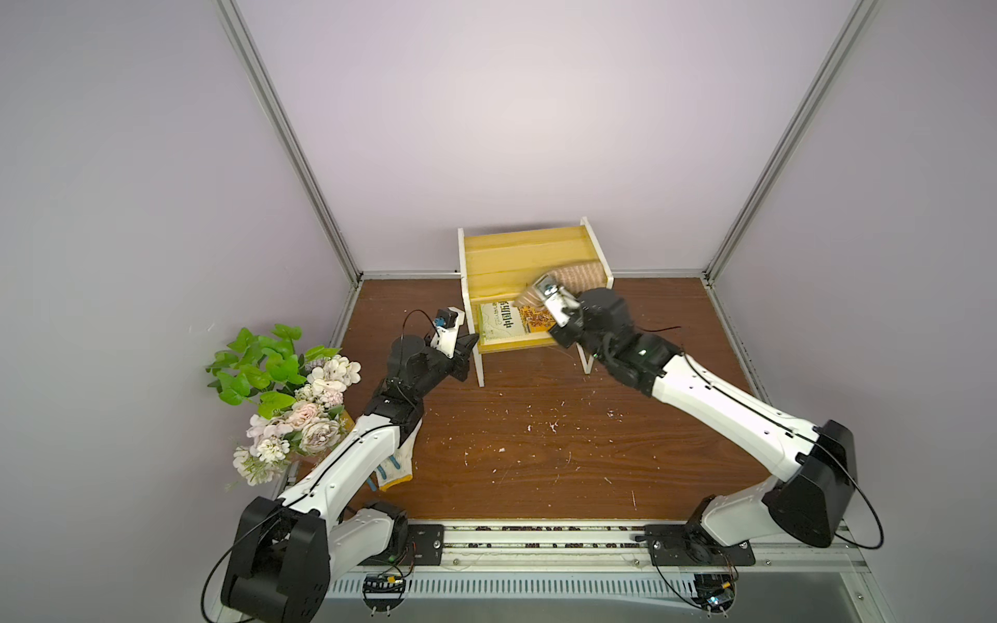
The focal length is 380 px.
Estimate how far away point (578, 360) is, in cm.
102.7
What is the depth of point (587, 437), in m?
0.892
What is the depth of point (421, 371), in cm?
64.1
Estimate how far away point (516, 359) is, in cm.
102.9
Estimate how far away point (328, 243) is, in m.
1.132
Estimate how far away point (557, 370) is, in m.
1.010
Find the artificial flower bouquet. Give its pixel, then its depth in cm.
(299, 387), 66.2 cm
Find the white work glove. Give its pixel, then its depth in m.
(398, 468), 0.840 m
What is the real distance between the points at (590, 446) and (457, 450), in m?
0.311
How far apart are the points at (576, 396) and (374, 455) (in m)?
0.556
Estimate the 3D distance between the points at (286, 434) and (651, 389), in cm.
57.8
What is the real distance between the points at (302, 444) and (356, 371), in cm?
15.3
